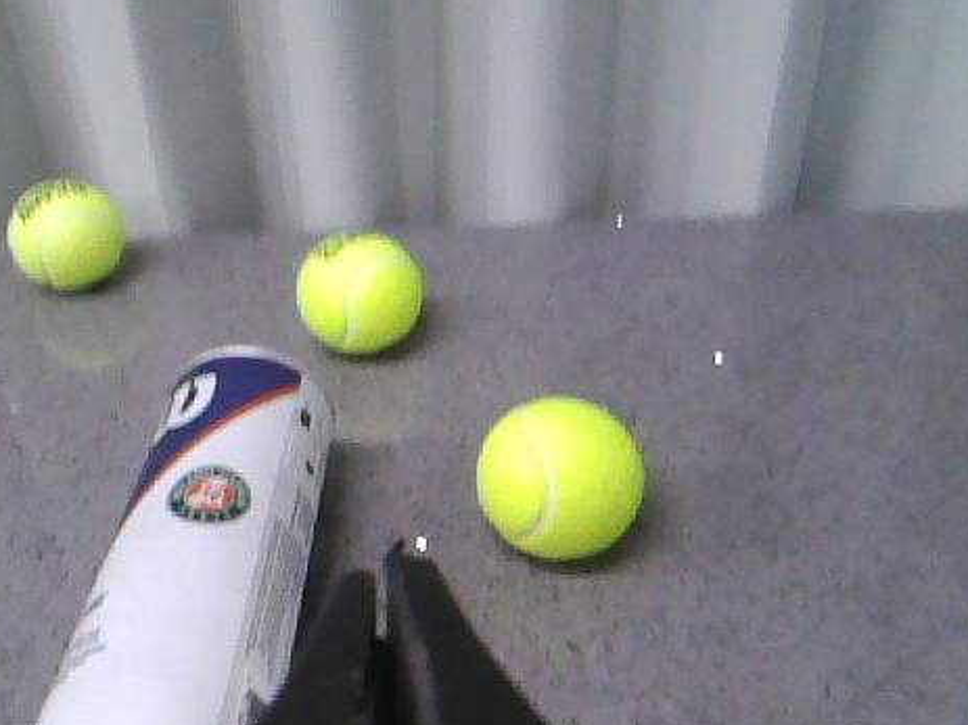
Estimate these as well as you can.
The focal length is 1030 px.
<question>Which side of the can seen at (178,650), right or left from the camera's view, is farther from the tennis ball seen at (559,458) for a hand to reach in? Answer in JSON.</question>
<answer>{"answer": "left"}</answer>
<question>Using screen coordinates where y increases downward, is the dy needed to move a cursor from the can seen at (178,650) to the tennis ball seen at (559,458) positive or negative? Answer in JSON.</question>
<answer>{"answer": "negative"}</answer>
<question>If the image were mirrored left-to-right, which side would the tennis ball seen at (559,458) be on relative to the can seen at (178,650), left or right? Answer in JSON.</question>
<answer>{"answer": "left"}</answer>
